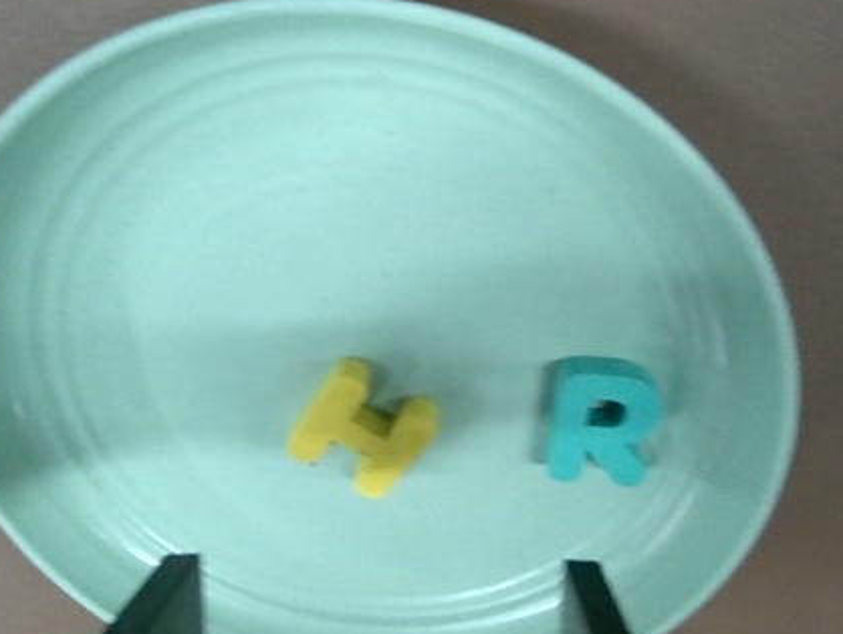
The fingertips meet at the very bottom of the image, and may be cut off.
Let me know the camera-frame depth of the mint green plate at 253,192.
Around 17.9 centimetres.
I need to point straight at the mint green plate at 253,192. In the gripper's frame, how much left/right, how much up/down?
It's 3.1 centimetres left and 8.9 centimetres up in the gripper's frame.
